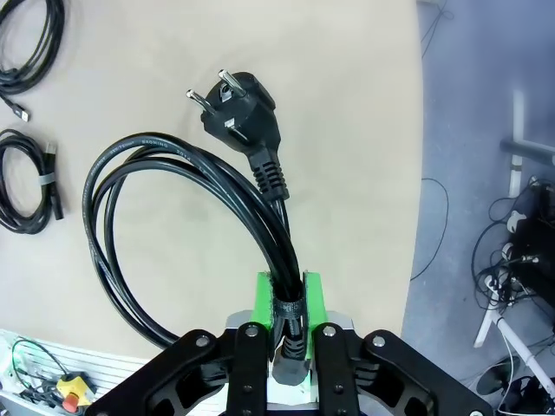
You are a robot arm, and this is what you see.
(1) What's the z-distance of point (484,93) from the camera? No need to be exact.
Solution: 43 in
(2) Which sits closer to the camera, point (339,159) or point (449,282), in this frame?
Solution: point (339,159)
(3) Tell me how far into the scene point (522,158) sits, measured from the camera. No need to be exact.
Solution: 46 in
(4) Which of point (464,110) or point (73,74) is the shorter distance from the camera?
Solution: point (73,74)
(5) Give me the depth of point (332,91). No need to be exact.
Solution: 11 in
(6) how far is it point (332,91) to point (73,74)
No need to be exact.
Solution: 11 in
